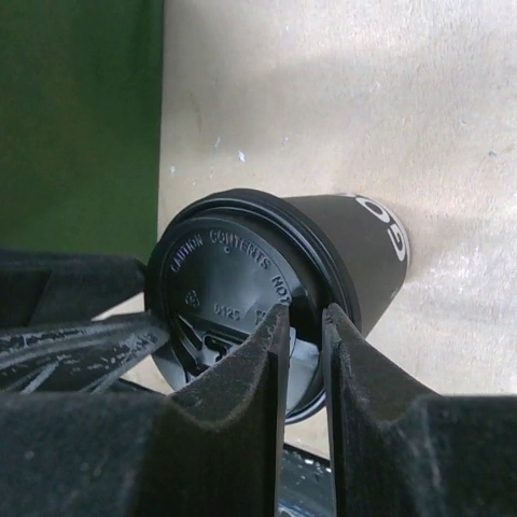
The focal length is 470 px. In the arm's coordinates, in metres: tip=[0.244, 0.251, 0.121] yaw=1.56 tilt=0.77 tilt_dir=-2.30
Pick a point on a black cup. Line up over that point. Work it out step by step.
Black cup: pixel (256, 250)
Going straight down, the gripper lands at: (306, 313)
Error right in the picture ≈ -0.019 m
Error up in the picture ≈ 0.018 m
Picture right, in the arm's axes = (cos(yaw), sin(yaw)) = (cos(1.56), sin(1.56)) = (0.011, 1.000)
Picture up, in the arm's axes = (-sin(yaw), cos(yaw)) = (-1.000, 0.011)
Move = error right × picture right + error up × picture up = -0.019 × (0.011, 1.000) + 0.018 × (-1.000, 0.011) = (-0.018, -0.019) m
New position = tip + move = (0.244, 0.251) + (-0.018, -0.019) = (0.226, 0.232) m
Length of the move = √((-0.018)² + (-0.019)²) = 0.026 m
Lined up already (within 0.02 m)? 0.026 ≥ 0.02, so no
